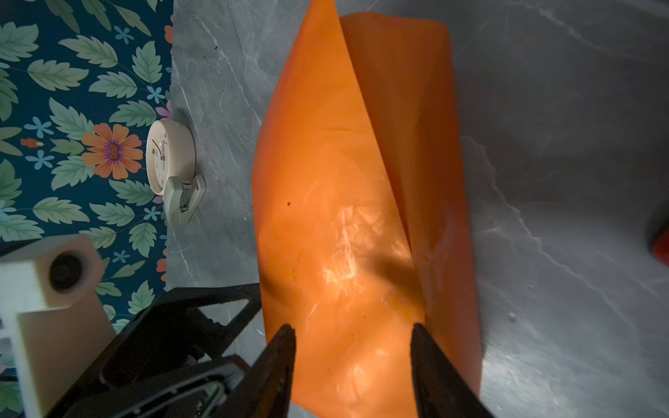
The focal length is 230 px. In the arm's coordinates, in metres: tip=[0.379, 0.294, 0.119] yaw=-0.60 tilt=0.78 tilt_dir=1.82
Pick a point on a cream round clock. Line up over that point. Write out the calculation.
Cream round clock: pixel (170, 145)
Where the gripper would land: (367, 321)
Error right in the picture ≈ -0.414 m
Error up in the picture ≈ 0.146 m
Picture right, in the arm's axes = (cos(yaw), sin(yaw)) = (cos(-0.60), sin(-0.60)) = (0.825, -0.565)
Picture up, in the arm's axes = (-sin(yaw), cos(yaw)) = (0.565, 0.825)
Move = error right × picture right + error up × picture up = -0.414 × (0.825, -0.565) + 0.146 × (0.565, 0.825) = (-0.259, 0.354) m
Goal = tip + move = (0.379, 0.294) + (-0.259, 0.354) = (0.120, 0.648) m
Length of the move = √((-0.259)² + 0.354²) = 0.439 m
Lined up to begin with (within 0.02 m)? 0.439 ≥ 0.02, so no
